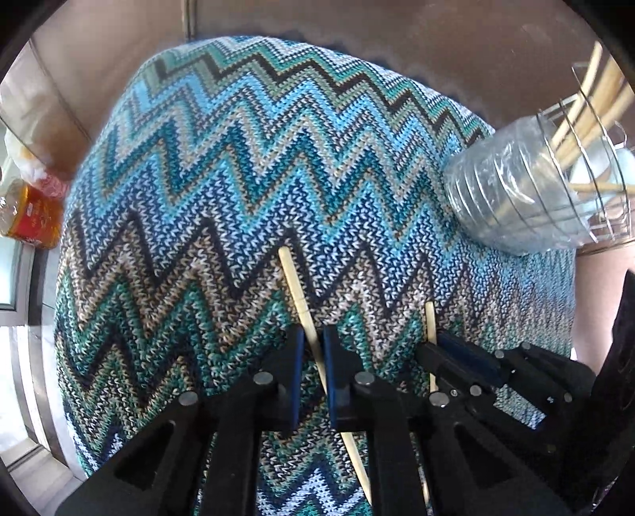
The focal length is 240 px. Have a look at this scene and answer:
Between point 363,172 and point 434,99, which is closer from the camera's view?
point 363,172

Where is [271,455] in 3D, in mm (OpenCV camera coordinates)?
(-24, 105, 105)

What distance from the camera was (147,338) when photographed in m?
0.097

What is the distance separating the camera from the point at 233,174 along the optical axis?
12.0 cm

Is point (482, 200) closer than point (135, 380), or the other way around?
point (135, 380)

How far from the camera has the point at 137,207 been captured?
101 millimetres

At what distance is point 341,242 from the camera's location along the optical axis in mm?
130

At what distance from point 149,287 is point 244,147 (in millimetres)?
91

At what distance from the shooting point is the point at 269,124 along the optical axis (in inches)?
5.08

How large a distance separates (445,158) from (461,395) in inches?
6.79

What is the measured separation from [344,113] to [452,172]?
0.088 meters

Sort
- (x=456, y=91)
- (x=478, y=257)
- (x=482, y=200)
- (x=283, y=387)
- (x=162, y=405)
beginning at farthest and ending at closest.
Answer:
(x=456, y=91)
(x=478, y=257)
(x=482, y=200)
(x=162, y=405)
(x=283, y=387)

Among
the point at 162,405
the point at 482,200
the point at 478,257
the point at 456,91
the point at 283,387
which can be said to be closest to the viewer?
the point at 283,387

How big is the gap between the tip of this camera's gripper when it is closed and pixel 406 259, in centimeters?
6.9

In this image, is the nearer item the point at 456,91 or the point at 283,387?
the point at 283,387

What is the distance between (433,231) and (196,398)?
158 mm

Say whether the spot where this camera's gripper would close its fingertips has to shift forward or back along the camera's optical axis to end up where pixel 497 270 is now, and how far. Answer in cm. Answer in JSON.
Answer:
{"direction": "forward", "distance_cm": 3.1}

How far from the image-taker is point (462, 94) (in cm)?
18.0

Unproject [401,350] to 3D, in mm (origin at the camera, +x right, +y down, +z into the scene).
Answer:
(51, 49, 131)

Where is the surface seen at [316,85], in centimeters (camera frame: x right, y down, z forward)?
(0.1, -13.3, 14.3)

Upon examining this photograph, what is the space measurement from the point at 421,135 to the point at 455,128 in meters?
0.058

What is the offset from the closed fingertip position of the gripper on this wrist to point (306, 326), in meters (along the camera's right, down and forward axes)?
(-0.004, -0.006, -0.012)

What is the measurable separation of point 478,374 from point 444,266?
0.244 ft

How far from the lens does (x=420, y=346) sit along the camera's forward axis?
0.423ft

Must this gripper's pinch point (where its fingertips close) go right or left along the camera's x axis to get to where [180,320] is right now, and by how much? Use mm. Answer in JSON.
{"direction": "left", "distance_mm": 65}

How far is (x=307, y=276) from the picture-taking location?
0.123 meters

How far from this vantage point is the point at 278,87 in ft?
0.443
